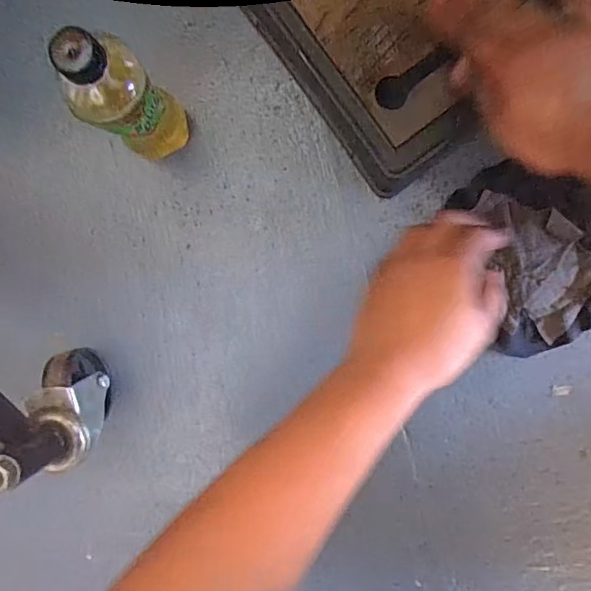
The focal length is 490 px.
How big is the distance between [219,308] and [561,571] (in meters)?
0.398

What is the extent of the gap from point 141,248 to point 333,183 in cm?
18.6

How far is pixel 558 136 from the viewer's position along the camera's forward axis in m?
0.331

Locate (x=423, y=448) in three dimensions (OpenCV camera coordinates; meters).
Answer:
(0.118, 0.141, 0.456)

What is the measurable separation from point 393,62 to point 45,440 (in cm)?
39.6

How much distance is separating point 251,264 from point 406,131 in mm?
176

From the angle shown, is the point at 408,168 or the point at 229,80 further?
the point at 229,80

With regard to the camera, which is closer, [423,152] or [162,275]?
[423,152]

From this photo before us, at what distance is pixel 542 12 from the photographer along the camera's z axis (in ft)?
1.184

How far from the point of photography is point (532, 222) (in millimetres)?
424

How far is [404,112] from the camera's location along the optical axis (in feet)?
1.285

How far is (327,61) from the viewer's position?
1.301 ft

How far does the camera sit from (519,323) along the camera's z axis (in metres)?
0.437

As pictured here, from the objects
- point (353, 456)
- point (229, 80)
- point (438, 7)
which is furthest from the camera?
point (229, 80)

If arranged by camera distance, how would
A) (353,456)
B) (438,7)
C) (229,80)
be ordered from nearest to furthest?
(353,456) < (438,7) < (229,80)

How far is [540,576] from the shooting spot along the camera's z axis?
45.7cm

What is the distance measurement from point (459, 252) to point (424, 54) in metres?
0.166

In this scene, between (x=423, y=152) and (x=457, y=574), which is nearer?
(x=423, y=152)

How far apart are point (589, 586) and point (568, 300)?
26.6 cm

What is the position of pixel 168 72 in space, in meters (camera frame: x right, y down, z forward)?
(-0.115, -0.203, 0.448)

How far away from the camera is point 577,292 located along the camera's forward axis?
43.2cm

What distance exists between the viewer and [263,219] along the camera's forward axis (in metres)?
0.453

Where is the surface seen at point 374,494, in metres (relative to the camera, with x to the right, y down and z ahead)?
(0.074, 0.187, 0.464)
